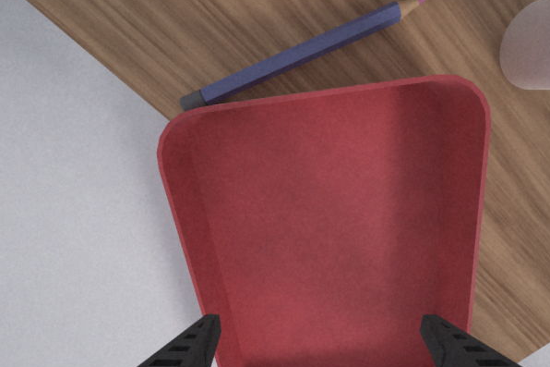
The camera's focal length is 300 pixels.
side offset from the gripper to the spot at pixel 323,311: 1 centimetre right
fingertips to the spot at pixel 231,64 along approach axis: 10 centimetres
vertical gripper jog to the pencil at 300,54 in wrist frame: 10 centimetres up
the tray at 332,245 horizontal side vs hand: right
